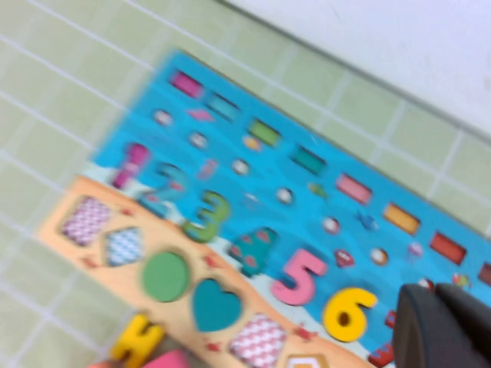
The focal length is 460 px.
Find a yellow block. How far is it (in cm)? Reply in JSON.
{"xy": [135, 344], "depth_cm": 30.7}
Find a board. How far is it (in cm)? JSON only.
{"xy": [268, 248], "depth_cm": 32.9}
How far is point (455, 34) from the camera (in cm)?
31.3
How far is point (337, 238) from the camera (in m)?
0.33
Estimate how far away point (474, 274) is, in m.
0.33
